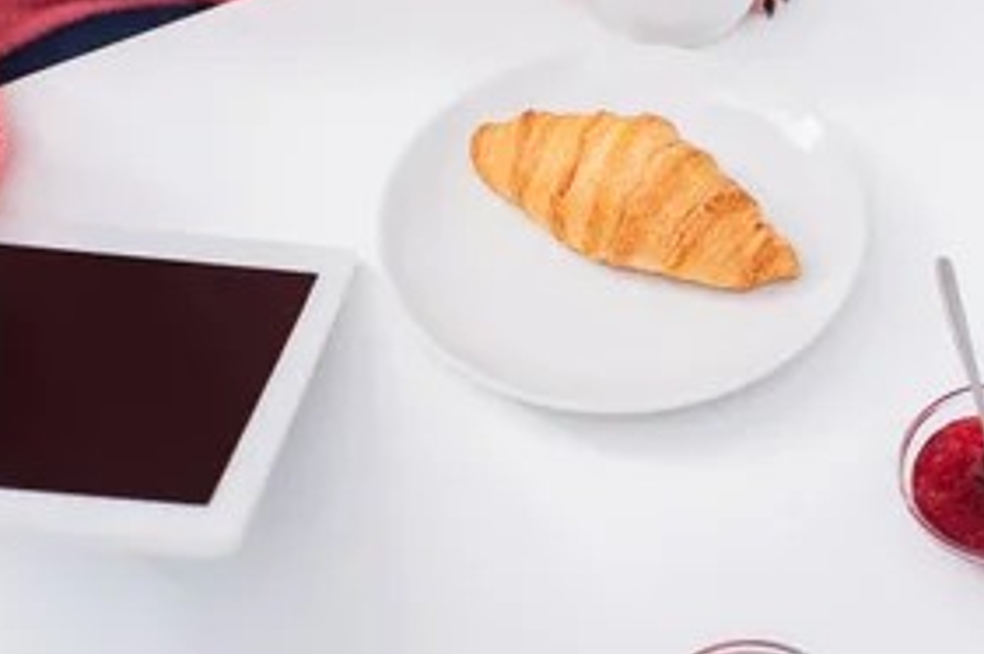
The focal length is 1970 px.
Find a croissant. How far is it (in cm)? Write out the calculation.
Position in the image: (632, 197)
Edge pixels: (477, 134), (796, 264)
Apparent span = √((796 − 477)² + (264 − 134)²) = 344 px
Real span ≈ 16.7 cm
Distance from the camera = focal length × real span / apparent span = 1970 × 16.7 / 344 = 95.6 cm
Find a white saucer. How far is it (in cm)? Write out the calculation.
Position in the image: (590, 302)
Edge pixels: (386, 267), (866, 218)
Apparent span = √((866 − 386)² + (267 − 218)²) = 482 px
Real span ≈ 23.9 cm
Distance from the camera = focal length × real span / apparent span = 1970 × 23.9 / 482 = 97.7 cm
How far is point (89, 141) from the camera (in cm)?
102.2
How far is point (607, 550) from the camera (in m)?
0.889
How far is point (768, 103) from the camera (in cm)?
104.0
